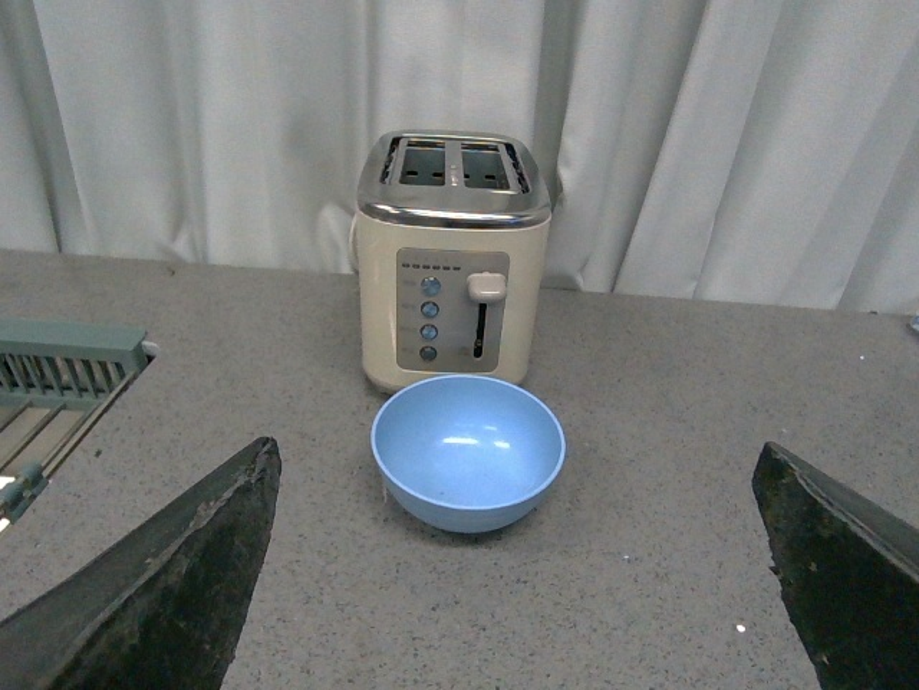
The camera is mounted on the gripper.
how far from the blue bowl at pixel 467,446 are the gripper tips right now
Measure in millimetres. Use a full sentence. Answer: The blue bowl at pixel 467,446 lies roughly 366 mm from the fingertips.
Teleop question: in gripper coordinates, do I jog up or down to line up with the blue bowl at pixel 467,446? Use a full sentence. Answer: In the gripper frame, the vertical direction toward the blue bowl at pixel 467,446 is down.
